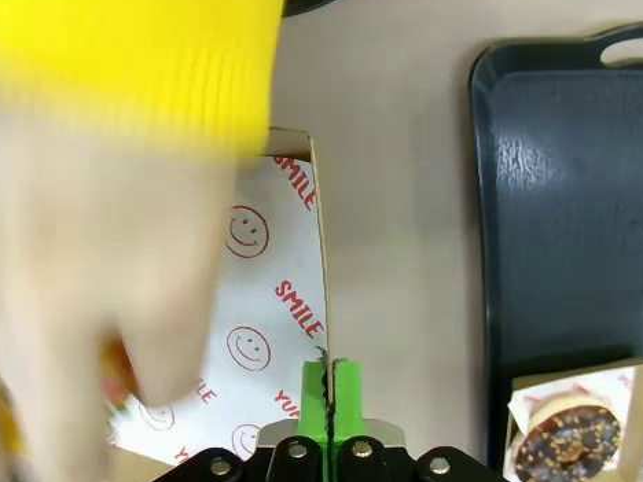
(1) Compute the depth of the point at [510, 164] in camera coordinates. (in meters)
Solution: 0.319 m
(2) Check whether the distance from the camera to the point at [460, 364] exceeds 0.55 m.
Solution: no
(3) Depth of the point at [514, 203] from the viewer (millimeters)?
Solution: 325 mm
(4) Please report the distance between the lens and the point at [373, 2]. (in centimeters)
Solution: 30.3 cm
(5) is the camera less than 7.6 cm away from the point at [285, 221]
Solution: no
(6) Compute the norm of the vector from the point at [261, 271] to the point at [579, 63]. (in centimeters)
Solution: 26.6 cm
